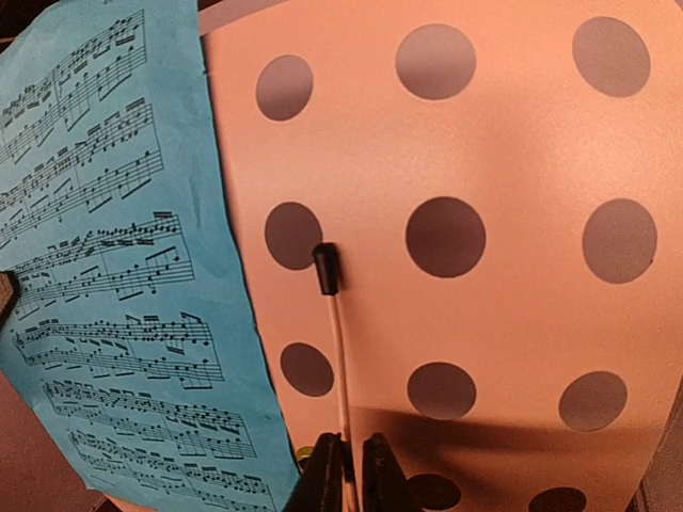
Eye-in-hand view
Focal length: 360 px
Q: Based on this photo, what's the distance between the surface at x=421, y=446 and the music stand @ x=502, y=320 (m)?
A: 0.048 metres.
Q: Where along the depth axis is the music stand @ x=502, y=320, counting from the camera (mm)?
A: 82 millimetres.
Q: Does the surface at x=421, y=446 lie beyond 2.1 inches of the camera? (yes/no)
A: Yes.
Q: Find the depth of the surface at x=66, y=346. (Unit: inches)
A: 6.0 inches.
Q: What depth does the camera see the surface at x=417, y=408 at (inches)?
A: 3.8 inches.
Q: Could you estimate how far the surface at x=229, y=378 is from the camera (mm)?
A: 123 millimetres.
